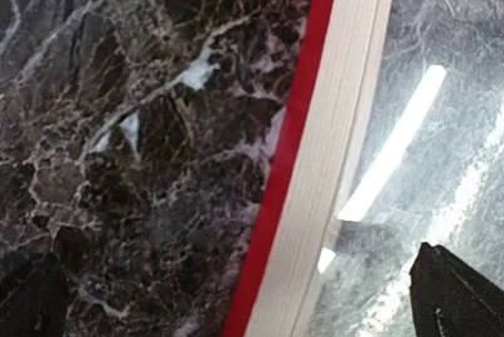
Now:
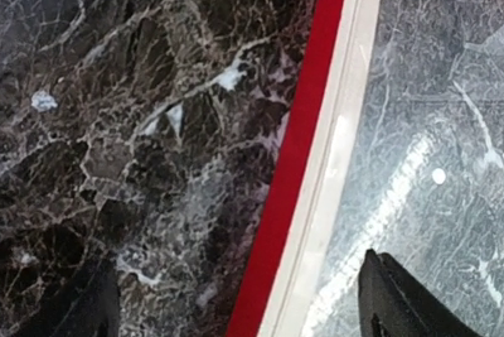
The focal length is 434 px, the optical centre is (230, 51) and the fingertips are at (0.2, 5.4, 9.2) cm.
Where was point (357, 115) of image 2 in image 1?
[369, 103]
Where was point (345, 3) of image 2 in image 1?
out of view
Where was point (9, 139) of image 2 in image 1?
out of view
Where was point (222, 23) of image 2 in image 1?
[184, 6]
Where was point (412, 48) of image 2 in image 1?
[458, 7]
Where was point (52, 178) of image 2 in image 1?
[2, 204]
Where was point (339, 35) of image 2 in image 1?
out of view
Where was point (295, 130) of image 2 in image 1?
[290, 133]
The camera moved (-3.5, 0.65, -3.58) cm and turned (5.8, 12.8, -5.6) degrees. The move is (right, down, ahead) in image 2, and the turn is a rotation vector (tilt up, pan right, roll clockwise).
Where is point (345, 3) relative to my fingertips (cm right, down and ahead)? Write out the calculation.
Same point in image 1: out of view, so can't triangulate
Estimated depth ~ 14.5 cm
Right of the camera ~ 4.0 cm
Down from the camera ~ -1.6 cm
Offset = (right, down, depth) - fingertips = (4.0, -1.6, 14.5) - (0.2, 5.4, 9.2) = (3.8, -7.0, 5.3) cm
Between the fingers? no
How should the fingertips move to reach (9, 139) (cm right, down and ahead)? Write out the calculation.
Same point in image 1: out of view, so can't triangulate
Estimated depth ~ 11.5 cm
Right of the camera ~ -6.5 cm
Down from the camera ~ 2.6 cm
Offset = (right, down, depth) - fingertips = (-6.5, 2.6, 11.5) - (0.2, 5.4, 9.2) = (-6.7, -2.8, 2.3) cm
Between the fingers? no
